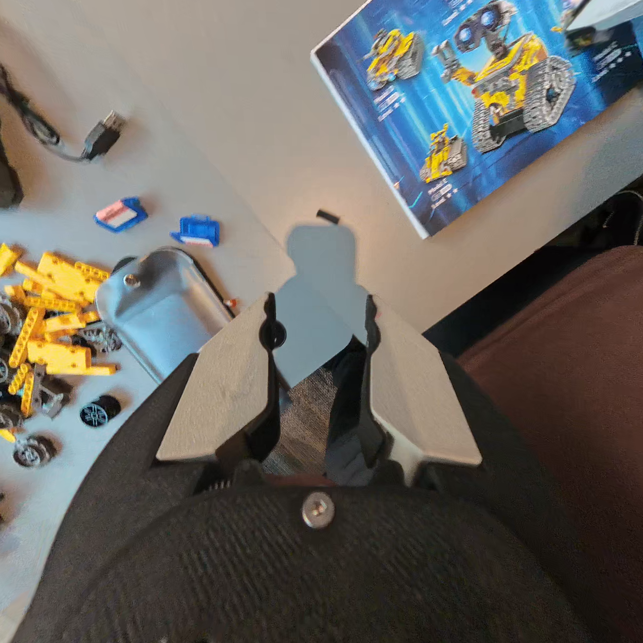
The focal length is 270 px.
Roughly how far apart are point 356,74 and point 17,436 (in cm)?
49.4

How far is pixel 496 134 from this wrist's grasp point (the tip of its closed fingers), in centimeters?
14.8

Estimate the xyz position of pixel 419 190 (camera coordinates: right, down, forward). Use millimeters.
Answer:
(63, -85, 175)

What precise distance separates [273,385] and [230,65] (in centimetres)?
19.2

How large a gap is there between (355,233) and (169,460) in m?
0.164

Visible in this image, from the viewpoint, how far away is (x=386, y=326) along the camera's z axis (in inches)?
4.18

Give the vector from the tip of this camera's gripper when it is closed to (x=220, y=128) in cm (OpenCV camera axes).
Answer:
(-6.2, -10.6, 1.6)

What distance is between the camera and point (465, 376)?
0.083 metres

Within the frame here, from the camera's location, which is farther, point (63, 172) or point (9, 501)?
point (9, 501)

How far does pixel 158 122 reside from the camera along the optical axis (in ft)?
0.773

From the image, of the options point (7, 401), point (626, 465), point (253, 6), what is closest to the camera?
point (626, 465)

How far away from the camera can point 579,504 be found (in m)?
0.123

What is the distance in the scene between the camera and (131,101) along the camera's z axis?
9.10 inches

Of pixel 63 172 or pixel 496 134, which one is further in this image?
pixel 63 172

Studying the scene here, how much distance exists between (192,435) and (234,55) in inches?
8.13

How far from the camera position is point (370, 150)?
169 millimetres

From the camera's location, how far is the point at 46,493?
336mm

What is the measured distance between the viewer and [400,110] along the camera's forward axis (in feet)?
0.537

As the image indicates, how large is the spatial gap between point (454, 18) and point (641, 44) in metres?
0.106

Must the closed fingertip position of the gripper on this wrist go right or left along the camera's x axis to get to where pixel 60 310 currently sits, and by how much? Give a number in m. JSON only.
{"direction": "left", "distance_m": 0.261}

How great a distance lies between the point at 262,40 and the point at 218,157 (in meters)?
0.068

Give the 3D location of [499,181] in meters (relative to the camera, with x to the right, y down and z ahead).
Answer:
(0.113, -0.089, 0.172)

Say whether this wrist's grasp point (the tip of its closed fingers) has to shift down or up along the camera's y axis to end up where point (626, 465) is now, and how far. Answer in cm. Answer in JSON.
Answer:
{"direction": "down", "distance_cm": 7.9}

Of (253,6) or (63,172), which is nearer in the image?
(253,6)

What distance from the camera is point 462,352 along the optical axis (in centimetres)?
22.9

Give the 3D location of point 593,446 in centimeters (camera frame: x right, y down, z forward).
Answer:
(13.2, 6.1, 13.1)

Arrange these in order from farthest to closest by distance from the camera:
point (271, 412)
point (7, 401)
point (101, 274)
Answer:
point (7, 401)
point (101, 274)
point (271, 412)
